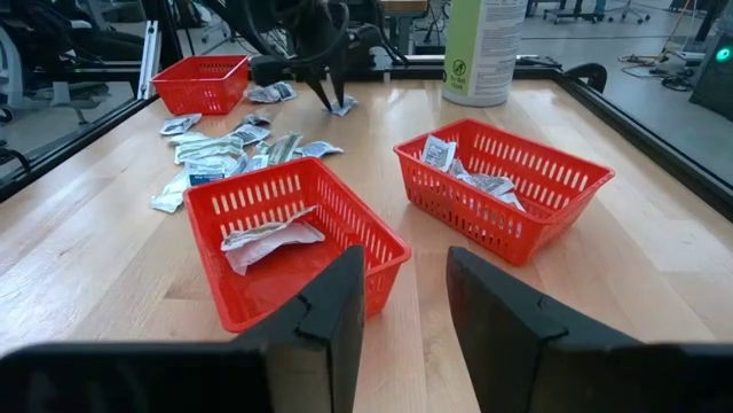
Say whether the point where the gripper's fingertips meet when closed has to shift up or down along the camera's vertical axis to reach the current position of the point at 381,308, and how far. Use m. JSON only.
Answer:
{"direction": "down", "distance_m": 0.048}

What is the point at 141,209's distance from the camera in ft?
1.144

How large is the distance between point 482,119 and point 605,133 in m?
0.153

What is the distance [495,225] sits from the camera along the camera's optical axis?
0.285 meters

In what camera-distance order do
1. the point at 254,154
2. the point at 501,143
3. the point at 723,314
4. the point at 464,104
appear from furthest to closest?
the point at 464,104 > the point at 254,154 > the point at 501,143 > the point at 723,314

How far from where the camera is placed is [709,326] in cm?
23.6

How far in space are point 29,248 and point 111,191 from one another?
3.61 inches

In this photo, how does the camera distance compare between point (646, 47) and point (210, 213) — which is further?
point (646, 47)

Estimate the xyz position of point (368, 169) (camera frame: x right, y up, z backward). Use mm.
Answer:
(6, 42, -408)

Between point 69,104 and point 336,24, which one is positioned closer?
point 336,24

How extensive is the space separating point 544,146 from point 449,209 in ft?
0.367

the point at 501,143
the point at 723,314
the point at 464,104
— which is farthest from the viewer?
the point at 464,104

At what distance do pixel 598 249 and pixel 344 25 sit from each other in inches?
14.63

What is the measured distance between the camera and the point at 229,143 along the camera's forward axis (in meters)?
0.444

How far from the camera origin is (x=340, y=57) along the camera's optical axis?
50.6 centimetres

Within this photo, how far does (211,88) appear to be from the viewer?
51.9 centimetres

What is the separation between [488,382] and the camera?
3.06 inches

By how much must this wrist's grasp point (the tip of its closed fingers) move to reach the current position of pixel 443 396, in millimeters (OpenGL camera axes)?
(33, -82, -89)

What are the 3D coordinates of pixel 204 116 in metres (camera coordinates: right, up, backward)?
(-0.230, 0.132, -0.540)

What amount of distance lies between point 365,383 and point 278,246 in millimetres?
125

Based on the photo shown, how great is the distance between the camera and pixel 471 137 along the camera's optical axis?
38.9 centimetres

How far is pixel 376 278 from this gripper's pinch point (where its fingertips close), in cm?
11.1

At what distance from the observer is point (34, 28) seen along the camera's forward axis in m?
0.627

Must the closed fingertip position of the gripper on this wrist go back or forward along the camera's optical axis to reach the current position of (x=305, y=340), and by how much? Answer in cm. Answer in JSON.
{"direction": "back", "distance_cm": 5.2}

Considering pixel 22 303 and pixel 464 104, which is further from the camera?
pixel 464 104

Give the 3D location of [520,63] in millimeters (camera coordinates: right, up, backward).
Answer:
(285, 260, -669)

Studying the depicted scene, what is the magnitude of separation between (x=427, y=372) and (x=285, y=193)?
0.181m
